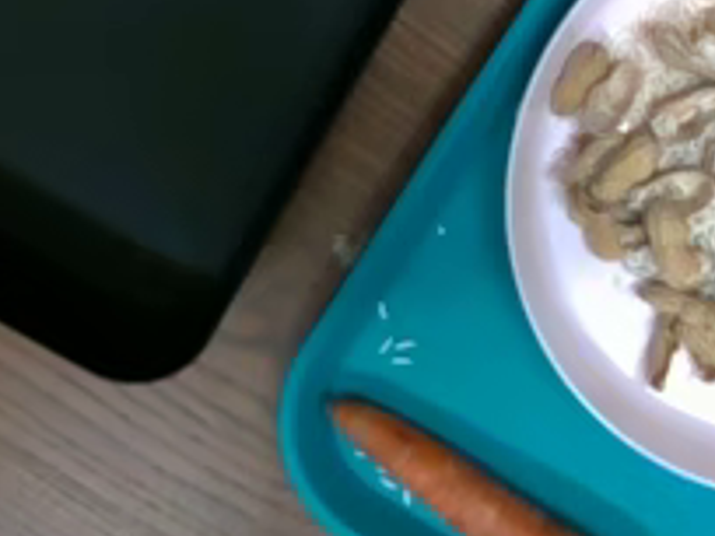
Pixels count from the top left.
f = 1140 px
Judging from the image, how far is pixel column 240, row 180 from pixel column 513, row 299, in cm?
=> 9.3 cm
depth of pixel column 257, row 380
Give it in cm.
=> 37.3 cm
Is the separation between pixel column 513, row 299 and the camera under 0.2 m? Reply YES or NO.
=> NO
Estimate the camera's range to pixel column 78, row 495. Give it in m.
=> 0.388 m
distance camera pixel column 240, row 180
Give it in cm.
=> 35.6 cm
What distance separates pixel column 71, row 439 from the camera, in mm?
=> 384 mm
